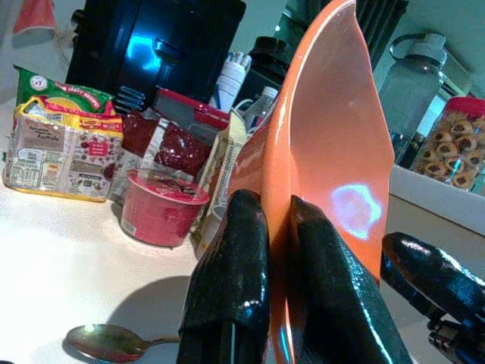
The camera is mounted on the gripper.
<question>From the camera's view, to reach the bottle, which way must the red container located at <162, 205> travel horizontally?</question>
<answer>Right</answer>
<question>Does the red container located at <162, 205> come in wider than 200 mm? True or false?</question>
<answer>False</answer>
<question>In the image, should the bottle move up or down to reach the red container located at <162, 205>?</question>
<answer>Down</answer>
